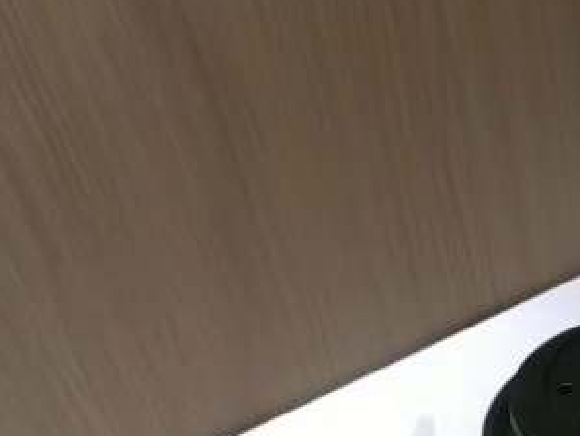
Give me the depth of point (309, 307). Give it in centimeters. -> 37.9 cm
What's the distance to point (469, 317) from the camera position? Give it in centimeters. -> 41.7 cm
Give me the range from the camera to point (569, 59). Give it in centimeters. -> 38.7 cm
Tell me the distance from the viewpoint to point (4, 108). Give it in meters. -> 0.311 m
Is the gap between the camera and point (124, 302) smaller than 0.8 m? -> yes
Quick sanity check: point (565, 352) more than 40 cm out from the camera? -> no
